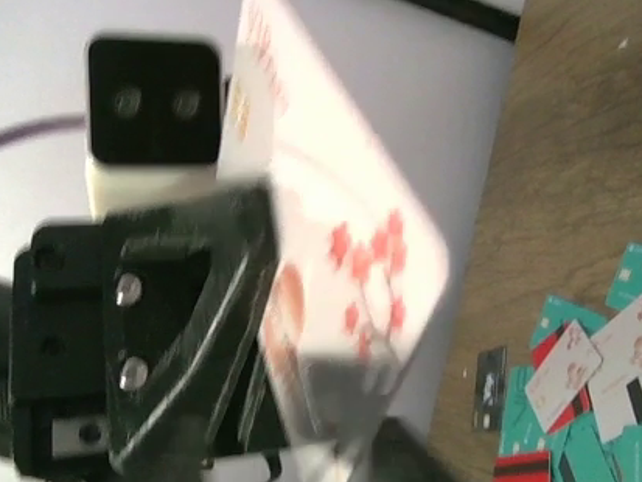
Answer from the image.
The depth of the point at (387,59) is 0.83 m.
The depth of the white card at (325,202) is 0.09 m.
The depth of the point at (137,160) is 0.18 m.
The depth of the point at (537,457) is 0.53 m.
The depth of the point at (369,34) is 0.83 m.
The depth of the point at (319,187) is 0.09 m.
